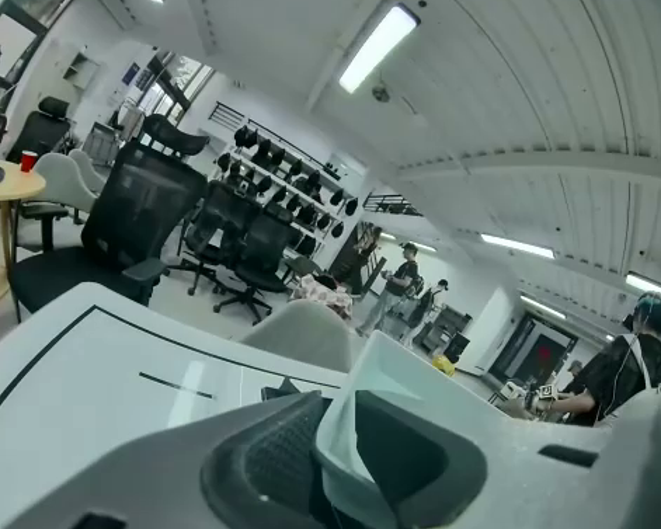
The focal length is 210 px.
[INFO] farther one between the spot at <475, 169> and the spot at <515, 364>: The spot at <515, 364>
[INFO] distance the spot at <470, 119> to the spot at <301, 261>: 2.49 metres
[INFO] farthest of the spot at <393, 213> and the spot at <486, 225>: The spot at <393, 213>
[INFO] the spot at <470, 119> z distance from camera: 1.73 metres
